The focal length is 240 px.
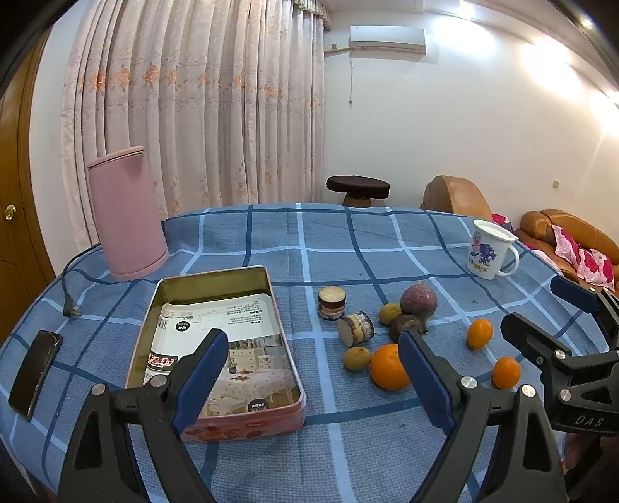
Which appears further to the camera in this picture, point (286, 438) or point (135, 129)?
point (135, 129)

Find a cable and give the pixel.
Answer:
(67, 303)

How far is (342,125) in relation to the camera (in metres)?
2.285

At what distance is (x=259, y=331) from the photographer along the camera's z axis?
0.263 metres

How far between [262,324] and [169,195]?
3.472 ft

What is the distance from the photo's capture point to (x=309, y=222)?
0.479 meters

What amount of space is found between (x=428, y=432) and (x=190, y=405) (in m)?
0.194

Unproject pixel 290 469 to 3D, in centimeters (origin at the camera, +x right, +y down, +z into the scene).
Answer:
(-1.6, 15.4, 13.2)

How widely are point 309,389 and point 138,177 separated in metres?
0.398

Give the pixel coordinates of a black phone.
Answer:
(34, 373)

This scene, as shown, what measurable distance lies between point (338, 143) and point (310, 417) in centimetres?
269.6

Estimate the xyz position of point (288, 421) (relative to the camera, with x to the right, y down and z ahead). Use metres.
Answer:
(-0.017, 0.116, 0.150)

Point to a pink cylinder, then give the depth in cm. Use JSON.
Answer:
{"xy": [127, 213], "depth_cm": 30.0}

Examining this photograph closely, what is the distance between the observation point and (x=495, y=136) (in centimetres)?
166.9

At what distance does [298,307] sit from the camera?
12.03 inches

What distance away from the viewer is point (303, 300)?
0.320 metres

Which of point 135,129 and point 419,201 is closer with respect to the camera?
point 135,129

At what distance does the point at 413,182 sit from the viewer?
2320 mm

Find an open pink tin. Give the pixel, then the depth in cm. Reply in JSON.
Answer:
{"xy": [255, 361], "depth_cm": 22.6}

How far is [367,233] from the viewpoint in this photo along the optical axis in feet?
1.577

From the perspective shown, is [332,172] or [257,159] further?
[332,172]
